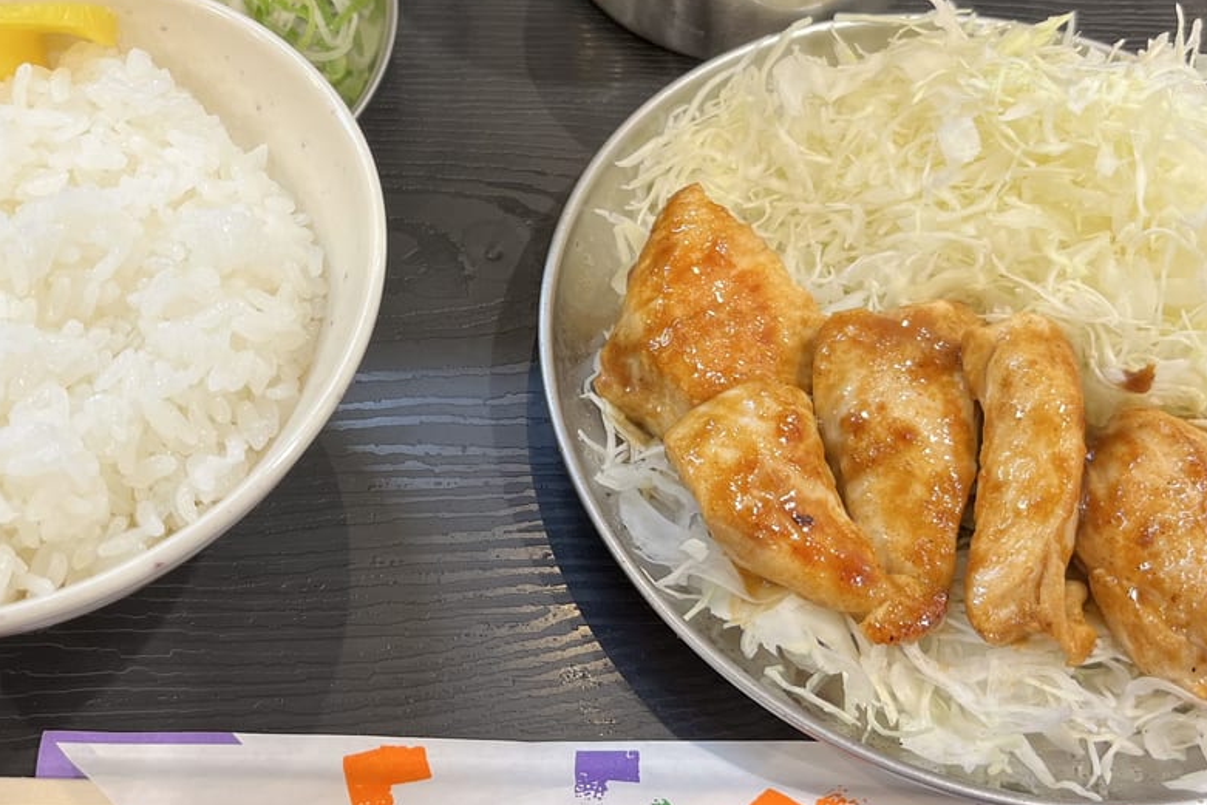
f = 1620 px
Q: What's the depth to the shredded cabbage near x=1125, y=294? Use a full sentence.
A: The range from the camera to the shredded cabbage near x=1125, y=294 is 30.0 cm.
